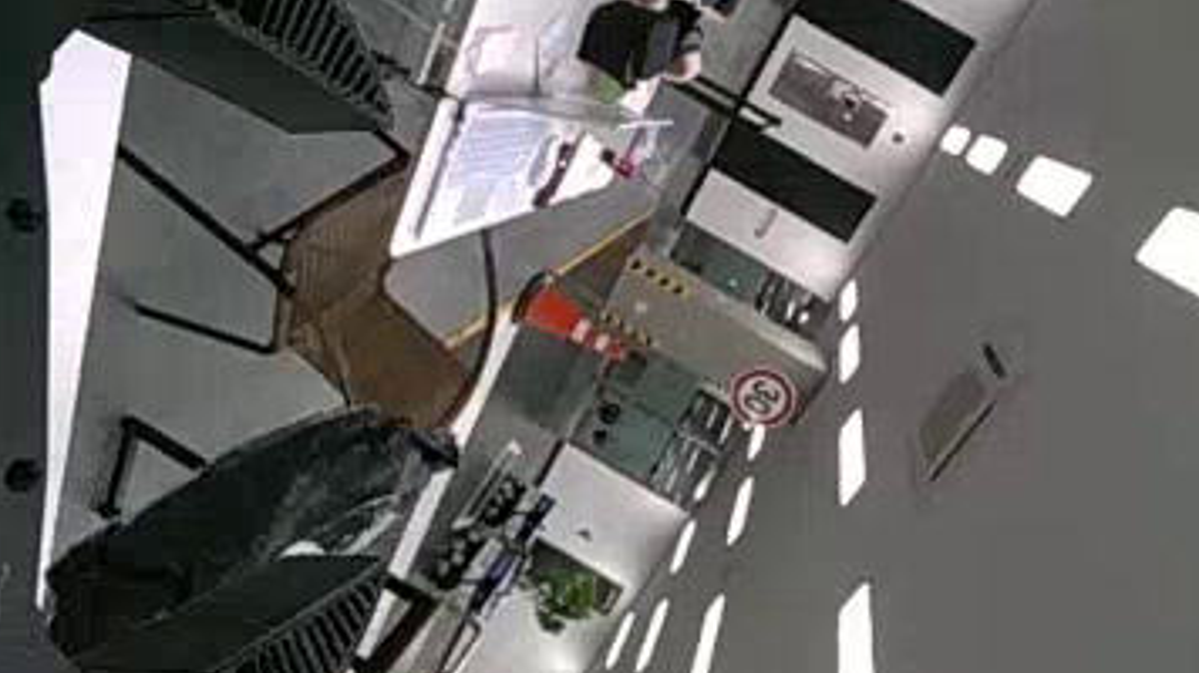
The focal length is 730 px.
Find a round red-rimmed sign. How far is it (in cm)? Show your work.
Location: (762, 398)
Endpoints: (732, 397), (796, 397)
Size in pixels = 796 - 732 = 64 px
Physical size ≈ 45.6 cm
Depth = focal length × physical size / size in pixels = 730 × 45.6 / 64 = 520.1 cm
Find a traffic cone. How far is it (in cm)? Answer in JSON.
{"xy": [570, 314], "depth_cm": 499.6}
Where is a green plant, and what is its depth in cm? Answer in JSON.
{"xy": [567, 593], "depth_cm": 956.1}
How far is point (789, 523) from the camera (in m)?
6.141
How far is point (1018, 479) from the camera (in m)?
3.170
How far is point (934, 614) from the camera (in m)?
3.228
